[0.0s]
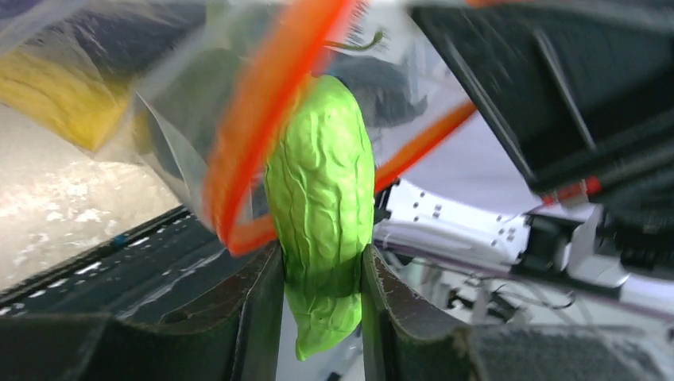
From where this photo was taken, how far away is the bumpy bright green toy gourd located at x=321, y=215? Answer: 118 millimetres
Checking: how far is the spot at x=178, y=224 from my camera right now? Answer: 363 millimetres
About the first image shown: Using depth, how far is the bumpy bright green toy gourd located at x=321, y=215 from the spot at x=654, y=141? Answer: 114 millimetres
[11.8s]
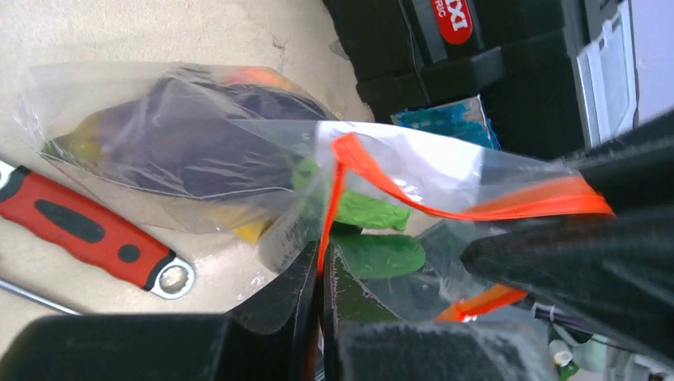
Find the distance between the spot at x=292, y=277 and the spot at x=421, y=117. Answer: 234 millimetres
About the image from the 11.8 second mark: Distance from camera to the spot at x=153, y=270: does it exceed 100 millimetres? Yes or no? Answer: yes
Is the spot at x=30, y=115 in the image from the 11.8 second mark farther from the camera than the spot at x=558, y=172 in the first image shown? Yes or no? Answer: yes
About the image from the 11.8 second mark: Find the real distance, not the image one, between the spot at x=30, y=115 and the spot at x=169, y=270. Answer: 134 millimetres
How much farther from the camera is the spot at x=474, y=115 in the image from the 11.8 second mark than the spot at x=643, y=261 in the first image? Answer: 56 millimetres
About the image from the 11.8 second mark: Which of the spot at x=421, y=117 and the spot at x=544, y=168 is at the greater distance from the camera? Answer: the spot at x=421, y=117
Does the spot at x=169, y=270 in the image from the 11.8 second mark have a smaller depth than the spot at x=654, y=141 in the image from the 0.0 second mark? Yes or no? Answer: no
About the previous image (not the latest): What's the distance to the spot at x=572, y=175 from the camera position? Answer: 124 millimetres
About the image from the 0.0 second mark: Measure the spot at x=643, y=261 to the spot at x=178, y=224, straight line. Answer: 395 millimetres
